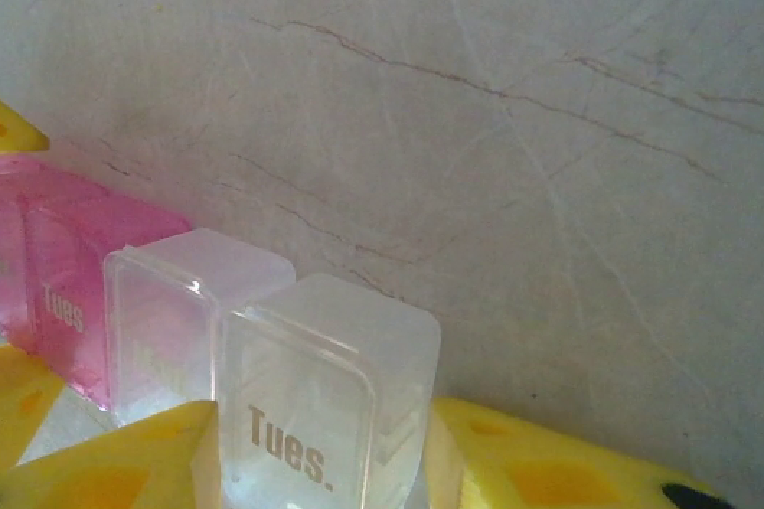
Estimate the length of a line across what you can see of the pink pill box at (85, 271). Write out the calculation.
True size ≈ 3.9 cm
Edges: (46, 359), (120, 195)
Size in pixels = √((120 − 46)² + (359 − 195)²) = 180 px
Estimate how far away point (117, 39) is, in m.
0.123
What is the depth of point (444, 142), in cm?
8.4
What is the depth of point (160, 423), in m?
0.081
